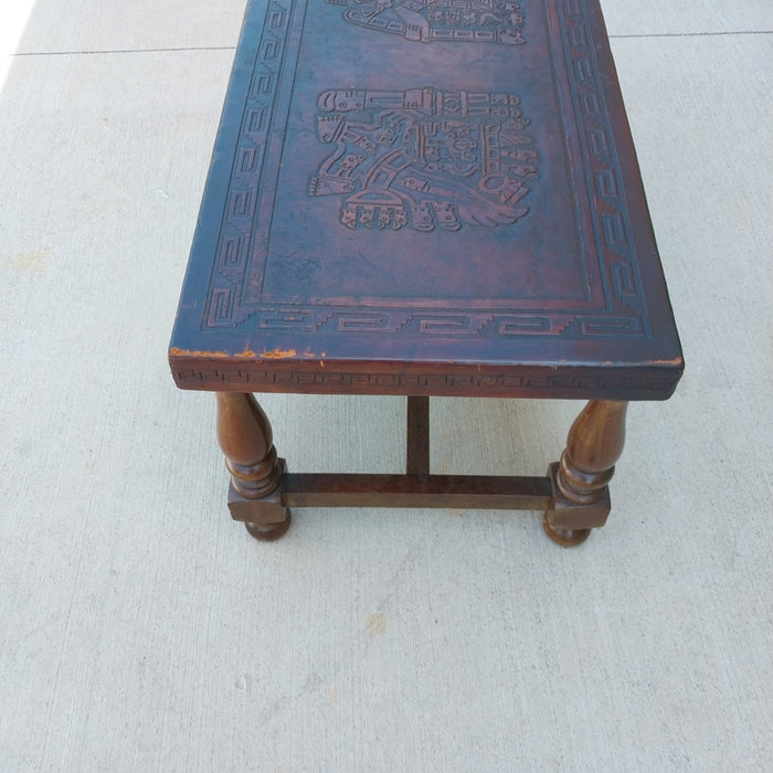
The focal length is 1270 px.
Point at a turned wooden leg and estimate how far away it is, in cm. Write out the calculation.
Pixel: (252, 466)
Endpoints: (234, 392), (269, 539)
Span in the image = √((269 − 234)² + (539 − 392)²) = 151 px
True span ≈ 21.1 cm
Distance = focal length × true span ÷ span in the image = 1270 × 21.1 ÷ 151 = 177.5 cm
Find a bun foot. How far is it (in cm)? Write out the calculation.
Pixel: (564, 535)
Endpoints: (542, 527), (584, 540)
Span in the image = √((584 − 542)² + (540 − 527)²) = 44 px
True span ≈ 6.5 cm
Distance = focal length × true span ÷ span in the image = 1270 × 6.5 ÷ 44 = 187.6 cm
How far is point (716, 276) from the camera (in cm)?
222.4
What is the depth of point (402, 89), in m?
1.824
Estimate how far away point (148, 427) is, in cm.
202.3
